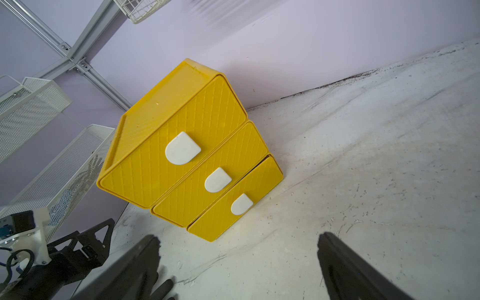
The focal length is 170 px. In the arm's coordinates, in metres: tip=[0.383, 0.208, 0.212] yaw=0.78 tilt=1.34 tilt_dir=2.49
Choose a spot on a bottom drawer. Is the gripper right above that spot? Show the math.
Bottom drawer: at (259, 181)
Spot straight below the gripper: below the picture
Error right in the picture: about -0.038 m
Error up in the picture: about 0.146 m
Picture right, in the arm's axes = (cos(yaw), sin(yaw)) = (cos(0.78), sin(0.78)) = (0.711, 0.703)
Picture up, in the arm's axes = (-sin(yaw), cos(yaw)) = (-0.703, 0.711)
Move = error right * picture right + error up * picture up = -0.038 * (0.711, 0.703) + 0.146 * (-0.703, 0.711) = (-0.130, 0.077) m
Target = tip + move = (0.383, 0.208) + (-0.130, 0.077) = (0.253, 0.285) m
Distance to move = sqrt((-0.130)^2 + 0.077^2) = 0.151 m
Lined up (within 0.02 m)? 0.151 >= 0.02, so no
